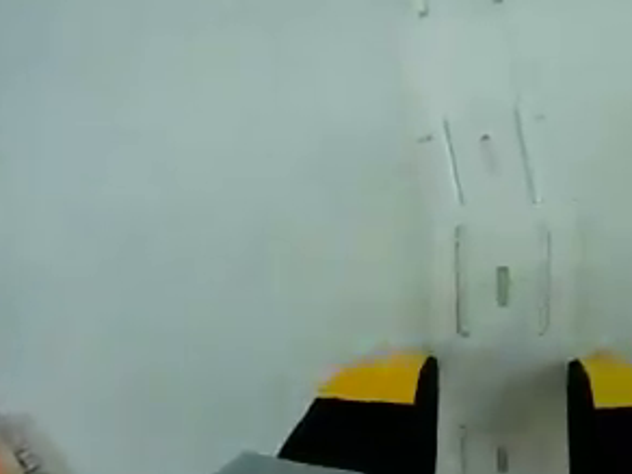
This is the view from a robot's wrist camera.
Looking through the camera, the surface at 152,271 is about 169 millimeters away.
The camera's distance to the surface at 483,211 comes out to 122 millimeters.
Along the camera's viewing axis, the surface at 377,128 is 131 millimeters out.
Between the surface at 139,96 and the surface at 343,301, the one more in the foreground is the surface at 343,301.
